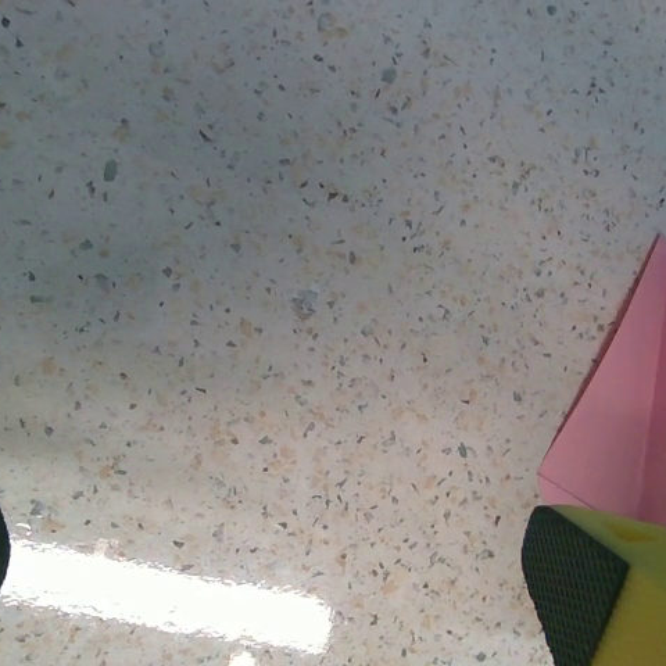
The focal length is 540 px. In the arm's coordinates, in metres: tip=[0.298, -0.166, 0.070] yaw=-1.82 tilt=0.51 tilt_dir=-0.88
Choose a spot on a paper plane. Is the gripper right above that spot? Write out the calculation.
Paper plane: pixel (638, 403)
Where the gripper would land: (198, 441)
Gap right in the picture ≈ 0.161 m
Gap up in the picture ≈ 0.001 m
Picture right, in the arm's axes = (cos(yaw), sin(yaw)) = (cos(-1.82), sin(-1.82)) = (-0.247, -0.969)
Picture up, in the arm's axes = (-sin(yaw), cos(yaw)) = (0.969, -0.247)
Move = gap right · picture right + gap up · picture up = 0.161 · (-0.247, -0.969) + 0.001 · (0.969, -0.247) = (-0.039, -0.156) m
Target = tip + move = (0.298, -0.166) + (-0.039, -0.156) = (0.259, -0.322) m
Distance to move = √((-0.039)² + (-0.156)²) = 0.161 m
Lined up (within 0.02 m)? 0.161 ≥ 0.02, so no
